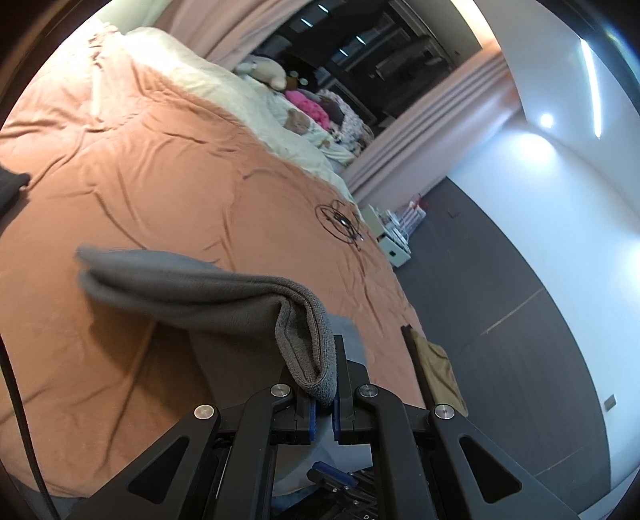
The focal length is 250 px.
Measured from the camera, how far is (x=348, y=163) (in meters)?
1.706

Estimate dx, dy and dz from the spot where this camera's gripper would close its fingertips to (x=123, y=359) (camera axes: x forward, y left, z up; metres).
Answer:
(0.068, 0.220, -0.057)

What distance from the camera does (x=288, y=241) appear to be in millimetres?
638

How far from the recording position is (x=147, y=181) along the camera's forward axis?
1.258 feet

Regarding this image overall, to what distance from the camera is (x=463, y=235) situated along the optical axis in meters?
1.653

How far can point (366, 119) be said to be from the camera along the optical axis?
2.156 meters

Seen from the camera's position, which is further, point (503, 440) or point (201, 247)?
point (503, 440)

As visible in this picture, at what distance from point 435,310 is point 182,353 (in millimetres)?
1734

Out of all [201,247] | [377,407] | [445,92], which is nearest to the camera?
[377,407]

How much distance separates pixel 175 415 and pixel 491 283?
1.792 m

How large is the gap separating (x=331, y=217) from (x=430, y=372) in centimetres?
67.1

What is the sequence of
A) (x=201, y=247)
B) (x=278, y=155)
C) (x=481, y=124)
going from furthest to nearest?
1. (x=481, y=124)
2. (x=278, y=155)
3. (x=201, y=247)

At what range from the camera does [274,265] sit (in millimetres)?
530

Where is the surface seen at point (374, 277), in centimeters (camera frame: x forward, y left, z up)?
(89.8, -19.6, -0.1)

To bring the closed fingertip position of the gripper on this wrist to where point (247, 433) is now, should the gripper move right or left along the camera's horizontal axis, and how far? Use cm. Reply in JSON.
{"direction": "left", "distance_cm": 2.1}

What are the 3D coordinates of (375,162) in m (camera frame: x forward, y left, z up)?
(1.627, -0.397, 0.837)

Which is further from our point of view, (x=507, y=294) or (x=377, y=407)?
(x=507, y=294)

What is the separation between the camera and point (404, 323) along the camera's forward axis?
33.46 inches

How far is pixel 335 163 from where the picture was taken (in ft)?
5.505

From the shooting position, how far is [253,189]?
0.670m

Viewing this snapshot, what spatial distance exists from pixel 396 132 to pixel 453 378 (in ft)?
5.013

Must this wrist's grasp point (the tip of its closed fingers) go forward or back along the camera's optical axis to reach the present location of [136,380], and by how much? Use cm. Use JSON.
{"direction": "forward", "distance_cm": 6.7}

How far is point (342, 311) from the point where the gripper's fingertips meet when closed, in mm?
480

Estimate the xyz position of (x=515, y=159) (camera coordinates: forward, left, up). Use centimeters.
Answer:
(142.4, -163.9, 99.9)

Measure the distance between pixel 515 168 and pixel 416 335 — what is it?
181.1 centimetres

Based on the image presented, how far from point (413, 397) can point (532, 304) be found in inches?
49.28

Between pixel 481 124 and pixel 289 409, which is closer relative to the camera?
pixel 289 409
